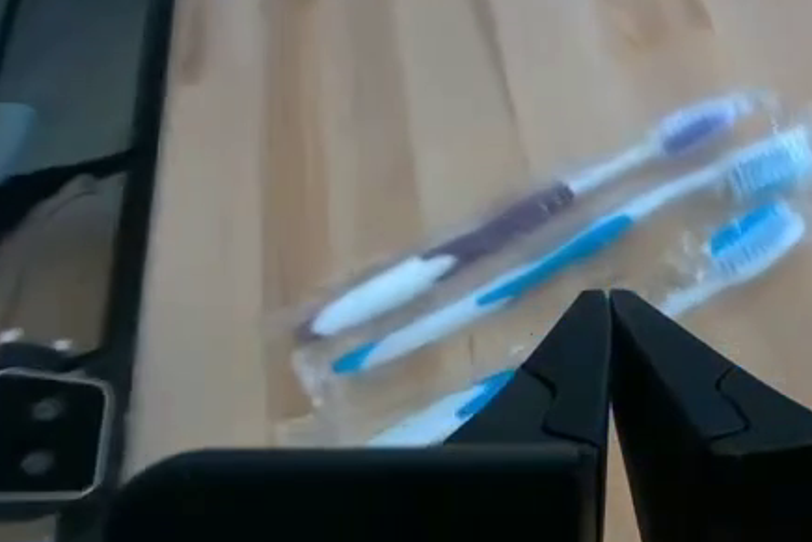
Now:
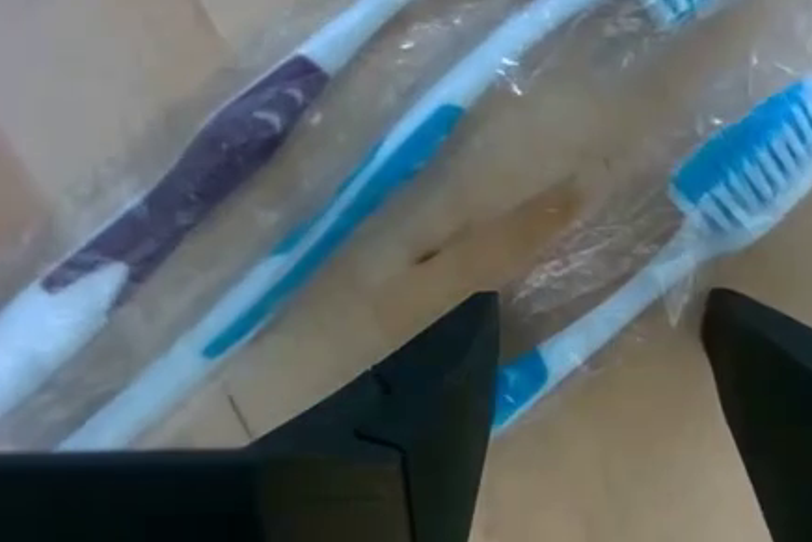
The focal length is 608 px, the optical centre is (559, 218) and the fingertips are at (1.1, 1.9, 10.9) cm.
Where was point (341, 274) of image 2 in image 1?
[551, 284]
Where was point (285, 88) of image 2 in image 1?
[554, 197]
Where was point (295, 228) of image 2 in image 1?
[539, 254]
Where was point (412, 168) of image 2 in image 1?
[600, 241]
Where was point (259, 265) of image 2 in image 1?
[516, 268]
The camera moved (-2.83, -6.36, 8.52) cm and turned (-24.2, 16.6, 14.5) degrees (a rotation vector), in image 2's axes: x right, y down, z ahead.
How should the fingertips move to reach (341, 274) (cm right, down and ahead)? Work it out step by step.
Same point in image 1: (551, 284)
Lens distortion: small
Corrected for the turn = (551, 284) rotated by (24.2, -16.6, -14.5) degrees = (347, 43)
Shift in y = 43 − 274 = -231 px
Pixels from centre = 43 − 218 = -175 px
Depth = (focal length × move down − pixels from centre × move ahead) / shift = (608 × (-6.36) − (-175) × 8.52) / (-231) = (-3866.88 − (-1491)) / (-231) = -2375.88 / (-231) = 10.3 cm
Right of the camera = (x − centre x) × depth / focal length = (341 − 559) × 10.3 / 608 = -3.7 cm
Down from the camera = (y − centre y) × depth / focal length = (274 − 218) × 10.3 / 608 = 0.9 cm
From the fingertips = (right, down, depth) − fingertips = (-3.7, 0.9, 10.3) − (1.1, 1.9, 10.9) = (-4.8, -1.0, -0.6) cm
If I closed now, would that point be between the fingertips? maybe
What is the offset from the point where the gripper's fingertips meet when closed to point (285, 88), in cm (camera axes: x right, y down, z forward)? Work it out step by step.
Same point in image 1: (554, 197)
Lens distortion: small
Corrected for the turn = (554, 197) rotated by (24.2, -16.6, -14.5) degrees = (317, -61)
Shift in y = -61 − 88 = -149 px
Pixels from centre = -61 − 218 = -279 px
Depth = (focal length × move down − pixels from centre × move ahead) / shift = (608 × (-6.36) − (-279) × 8.52) / (-149) = (-3866.88 − (-2377.08)) / (-149) = -1489.8 / (-149) = 10.0 cm
Right of the camera = (x − centre x) × depth / focal length = (285 − 559) × 10.0 / 608 = -4.5 cm
Down from the camera = (y − centre y) × depth / focal length = (88 − 218) × 10.0 / 608 = -2.1 cm
From the fingertips = (right, down, depth) − fingertips = (-4.5, -2.1, 10.0) − (1.1, 1.9, 10.9) = (-5.6, -4.0, -0.9) cm
If I closed now, would that point be between the fingertips? no
